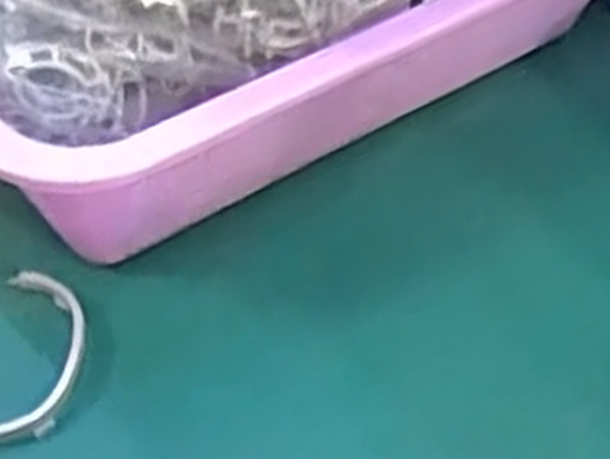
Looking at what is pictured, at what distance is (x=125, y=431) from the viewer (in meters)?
0.37

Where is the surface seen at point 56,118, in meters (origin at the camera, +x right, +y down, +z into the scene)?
(-0.078, -0.035, 0.384)

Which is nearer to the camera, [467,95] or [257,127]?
[257,127]

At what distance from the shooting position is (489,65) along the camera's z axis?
1.560 ft

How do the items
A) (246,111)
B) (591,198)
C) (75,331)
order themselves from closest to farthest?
(246,111), (75,331), (591,198)

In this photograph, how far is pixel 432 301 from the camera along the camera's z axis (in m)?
0.40

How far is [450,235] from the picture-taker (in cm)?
42.2

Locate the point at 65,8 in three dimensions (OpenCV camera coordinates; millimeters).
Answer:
(-73, -68, 377)

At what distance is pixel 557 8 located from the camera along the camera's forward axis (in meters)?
0.46

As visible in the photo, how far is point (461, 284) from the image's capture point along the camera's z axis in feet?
1.34

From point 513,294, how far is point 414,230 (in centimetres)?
4.3

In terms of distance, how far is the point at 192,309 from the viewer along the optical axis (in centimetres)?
39.8

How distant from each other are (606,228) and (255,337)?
140 millimetres

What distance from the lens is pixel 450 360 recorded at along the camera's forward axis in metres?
0.39

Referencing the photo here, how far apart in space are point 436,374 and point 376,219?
2.60 inches

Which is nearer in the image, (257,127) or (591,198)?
(257,127)

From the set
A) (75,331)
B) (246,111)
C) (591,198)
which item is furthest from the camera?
(591,198)

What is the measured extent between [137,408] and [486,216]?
0.14 meters

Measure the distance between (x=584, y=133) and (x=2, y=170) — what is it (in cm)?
23.5

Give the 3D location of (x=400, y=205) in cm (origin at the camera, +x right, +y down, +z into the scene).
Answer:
(3.5, -0.9, 43.0)

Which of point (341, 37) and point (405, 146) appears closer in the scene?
point (341, 37)

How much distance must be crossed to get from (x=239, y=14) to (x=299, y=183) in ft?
0.30

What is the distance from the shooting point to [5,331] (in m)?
0.39
